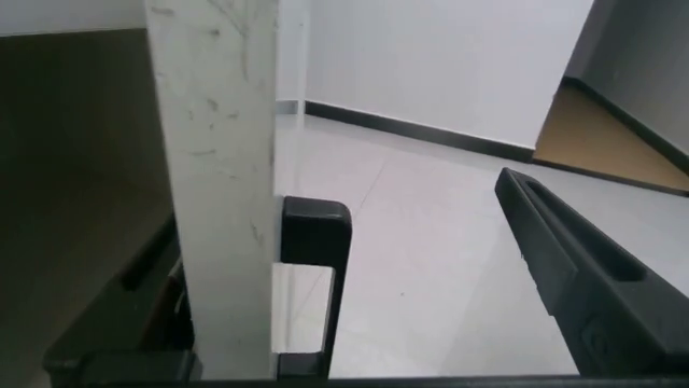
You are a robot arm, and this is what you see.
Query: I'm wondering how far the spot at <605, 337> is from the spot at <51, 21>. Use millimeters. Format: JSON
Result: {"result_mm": 264}
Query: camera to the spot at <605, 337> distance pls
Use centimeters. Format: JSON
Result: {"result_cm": 7.2}
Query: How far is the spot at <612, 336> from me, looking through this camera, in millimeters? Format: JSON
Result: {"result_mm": 71}
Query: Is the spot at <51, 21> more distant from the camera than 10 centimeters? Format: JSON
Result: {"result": true}
